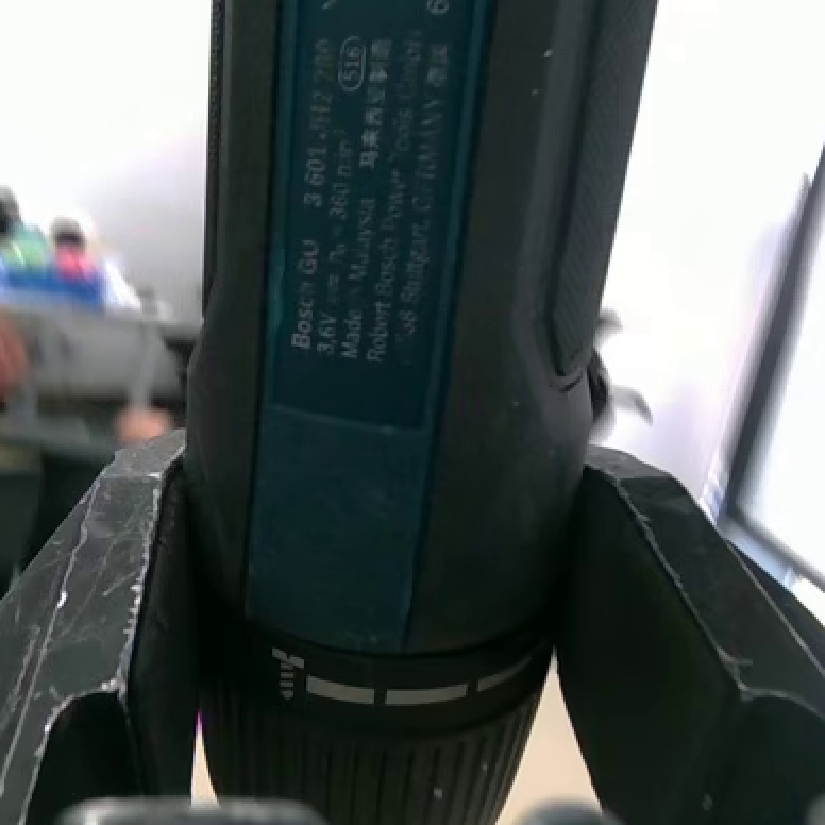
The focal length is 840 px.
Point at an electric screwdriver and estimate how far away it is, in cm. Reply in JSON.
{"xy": [430, 32], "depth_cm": 5.8}
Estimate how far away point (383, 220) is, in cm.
6.1
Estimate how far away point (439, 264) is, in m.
0.061
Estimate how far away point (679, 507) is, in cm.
7.3
